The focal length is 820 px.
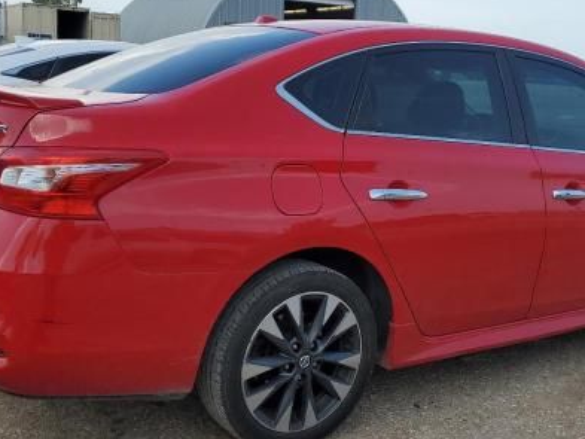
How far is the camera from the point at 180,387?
2735 millimetres

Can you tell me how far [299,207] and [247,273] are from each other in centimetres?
28

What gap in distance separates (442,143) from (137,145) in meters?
1.24

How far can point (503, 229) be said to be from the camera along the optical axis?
3298 millimetres

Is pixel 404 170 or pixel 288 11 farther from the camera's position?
pixel 288 11

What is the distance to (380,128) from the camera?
307 cm

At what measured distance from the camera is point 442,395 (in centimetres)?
352

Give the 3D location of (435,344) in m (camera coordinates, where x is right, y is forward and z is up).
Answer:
(0.58, 3.28, -0.50)

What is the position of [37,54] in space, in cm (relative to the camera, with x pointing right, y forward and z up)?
(-214, 713, 140)

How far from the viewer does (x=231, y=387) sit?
2.79 m

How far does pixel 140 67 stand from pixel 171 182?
0.85 m

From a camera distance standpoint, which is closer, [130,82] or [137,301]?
[137,301]

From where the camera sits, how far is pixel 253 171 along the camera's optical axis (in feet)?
8.92

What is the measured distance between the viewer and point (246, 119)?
9.10 ft

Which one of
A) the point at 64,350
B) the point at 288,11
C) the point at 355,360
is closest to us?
the point at 64,350

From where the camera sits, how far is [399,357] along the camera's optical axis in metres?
3.21

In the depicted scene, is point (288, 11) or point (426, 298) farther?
point (288, 11)

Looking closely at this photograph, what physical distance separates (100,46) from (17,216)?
16.8 feet

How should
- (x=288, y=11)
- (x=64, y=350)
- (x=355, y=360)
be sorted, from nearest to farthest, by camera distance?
(x=64, y=350) → (x=355, y=360) → (x=288, y=11)

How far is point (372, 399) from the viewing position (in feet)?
11.3

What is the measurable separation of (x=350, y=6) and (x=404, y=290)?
25.4 meters

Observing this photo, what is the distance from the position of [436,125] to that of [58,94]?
1.41m

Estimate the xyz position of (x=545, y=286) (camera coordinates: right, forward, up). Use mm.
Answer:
(1109, 3539, -293)
